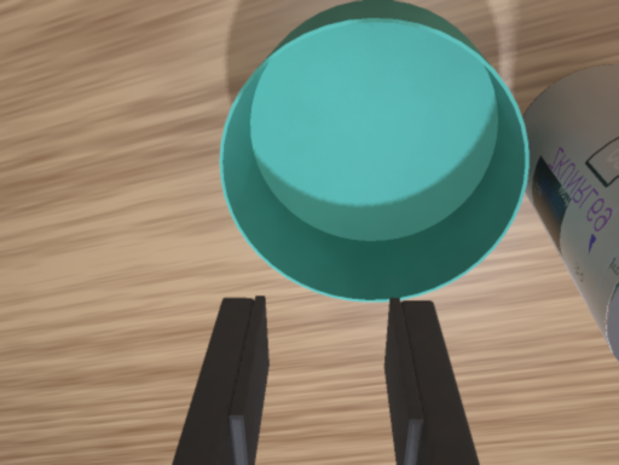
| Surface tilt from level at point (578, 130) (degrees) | 90 |
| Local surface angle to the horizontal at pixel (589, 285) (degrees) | 90 |
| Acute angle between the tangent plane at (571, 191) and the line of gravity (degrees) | 0 |
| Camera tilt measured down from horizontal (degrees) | 59 |
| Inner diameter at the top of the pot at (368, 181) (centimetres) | 11 |
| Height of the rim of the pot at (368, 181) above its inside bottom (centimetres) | 5 |
